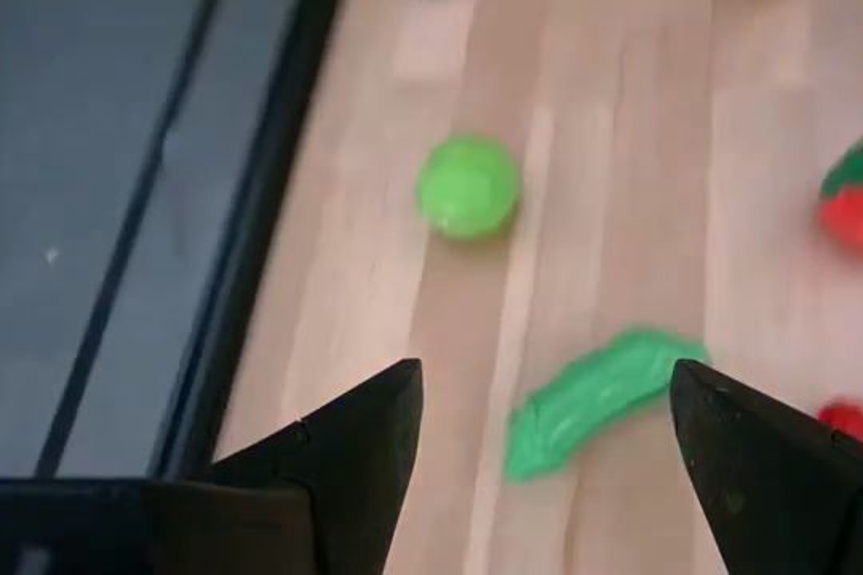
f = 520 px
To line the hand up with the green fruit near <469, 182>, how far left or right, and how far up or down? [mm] 27 millimetres left and 21 millimetres up in the tool frame.
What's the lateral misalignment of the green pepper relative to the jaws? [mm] That's 34 millimetres right.
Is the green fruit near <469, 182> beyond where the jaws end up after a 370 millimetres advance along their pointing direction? No.
